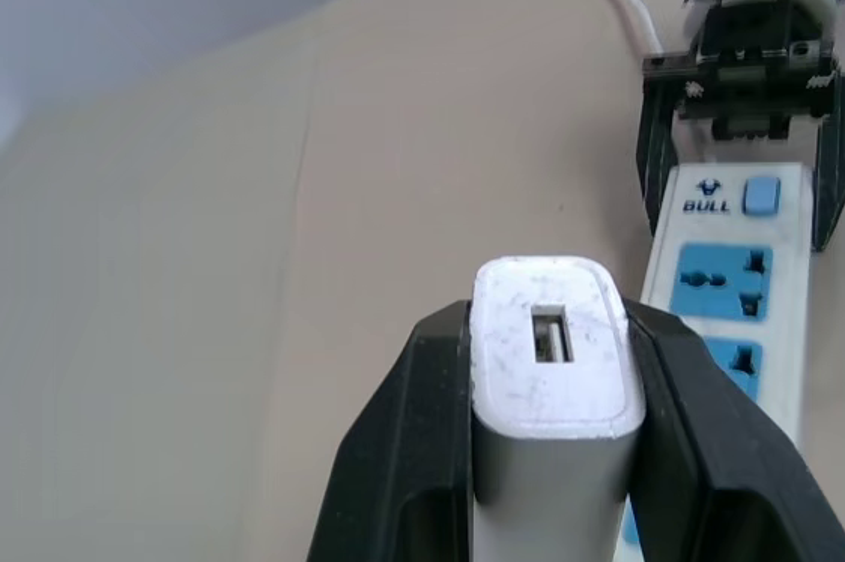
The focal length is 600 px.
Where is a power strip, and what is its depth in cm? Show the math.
Pixel: (732, 236)
Endpoints: (642, 295), (806, 303)
Apparent size = sqrt((806 - 642)**2 + (303 - 295)**2) = 164 px
True size ~ 5.4 cm
Depth = focal length * true size / apparent size = 600 * 5.4 / 164 = 19.8 cm
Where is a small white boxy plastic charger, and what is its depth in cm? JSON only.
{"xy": [560, 400], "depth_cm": 7.3}
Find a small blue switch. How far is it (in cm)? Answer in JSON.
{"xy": [760, 202], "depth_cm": 21.9}
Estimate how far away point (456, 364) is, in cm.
7.6
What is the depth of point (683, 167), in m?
0.246
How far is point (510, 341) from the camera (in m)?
0.080
